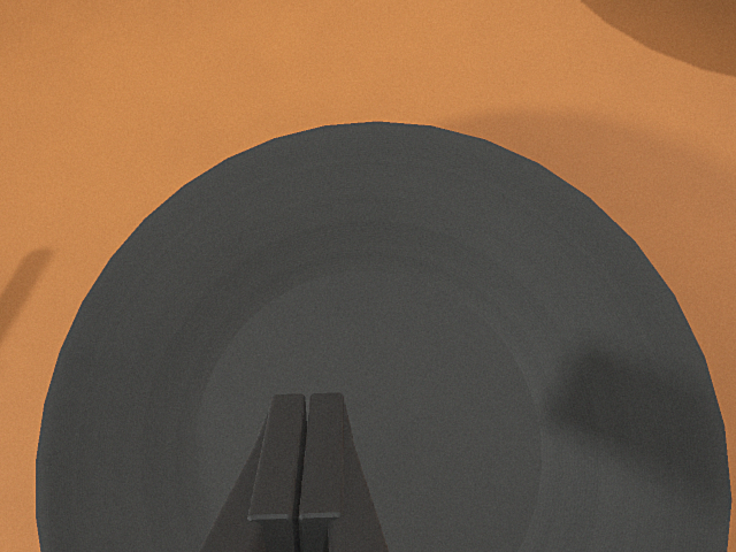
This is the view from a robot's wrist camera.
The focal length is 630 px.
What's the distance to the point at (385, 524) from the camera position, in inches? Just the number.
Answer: 6.5
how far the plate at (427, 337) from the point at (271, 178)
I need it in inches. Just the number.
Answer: 2.4
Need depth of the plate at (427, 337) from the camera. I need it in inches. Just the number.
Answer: 6.8
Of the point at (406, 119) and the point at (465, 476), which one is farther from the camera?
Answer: point at (406, 119)
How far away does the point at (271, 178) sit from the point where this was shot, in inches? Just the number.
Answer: 7.0
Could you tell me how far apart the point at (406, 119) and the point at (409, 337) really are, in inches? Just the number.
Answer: 2.7
